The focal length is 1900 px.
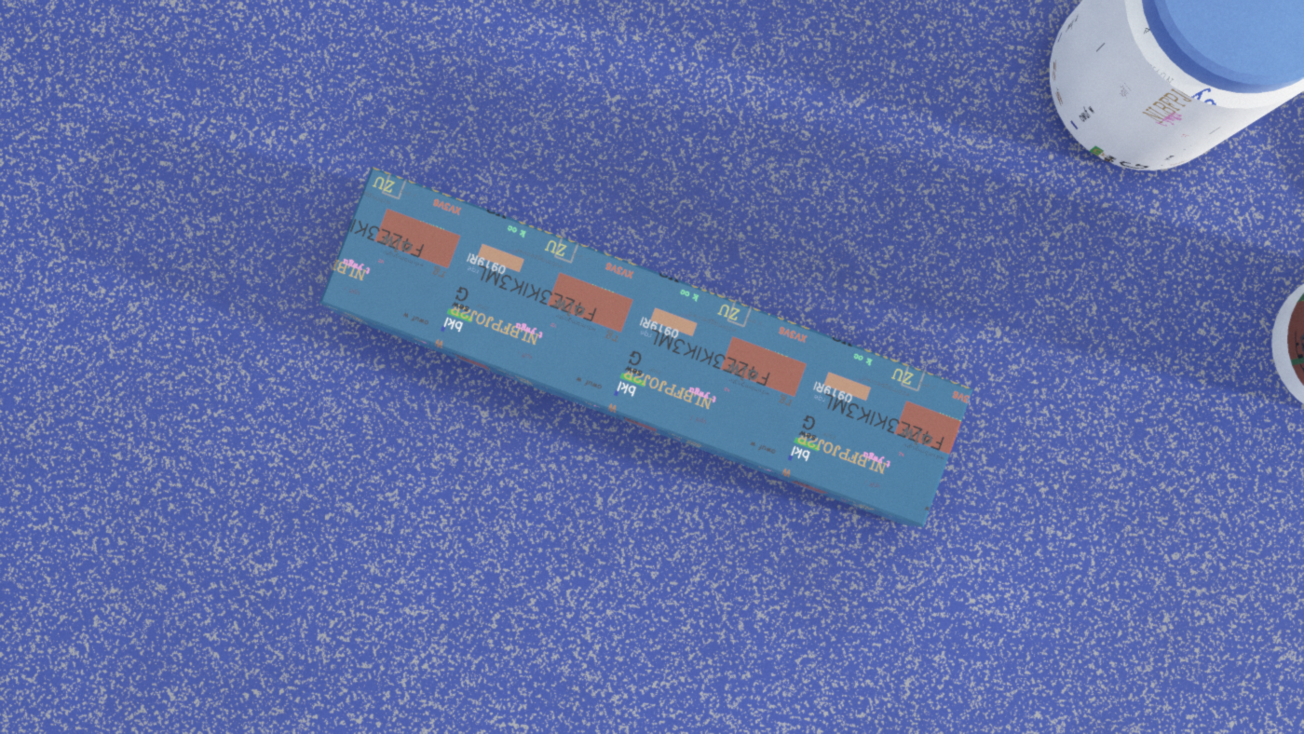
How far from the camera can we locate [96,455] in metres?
0.61

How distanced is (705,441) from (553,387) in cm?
4.8

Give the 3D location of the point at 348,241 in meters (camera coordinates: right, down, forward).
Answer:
(-0.091, -0.038, 0.574)

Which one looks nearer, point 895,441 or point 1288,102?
point 895,441

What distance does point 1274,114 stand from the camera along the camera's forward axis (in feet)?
2.03

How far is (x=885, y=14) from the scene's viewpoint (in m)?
0.62

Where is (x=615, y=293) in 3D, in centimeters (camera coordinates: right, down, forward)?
(-1.1, -2.2, 57.3)

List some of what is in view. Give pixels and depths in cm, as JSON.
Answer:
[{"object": "box", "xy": [646, 348], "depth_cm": 57.2}]

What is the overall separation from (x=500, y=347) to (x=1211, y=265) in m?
0.23

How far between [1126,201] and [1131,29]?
0.359ft

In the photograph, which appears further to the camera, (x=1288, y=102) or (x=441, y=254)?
(x=1288, y=102)

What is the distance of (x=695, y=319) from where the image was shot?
1.880ft

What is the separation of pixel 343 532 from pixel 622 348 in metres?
0.11

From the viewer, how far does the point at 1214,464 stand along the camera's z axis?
610 millimetres

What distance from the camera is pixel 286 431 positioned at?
0.61 metres

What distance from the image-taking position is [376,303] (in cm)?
57.3

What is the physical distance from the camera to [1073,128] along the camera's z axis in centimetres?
60.6
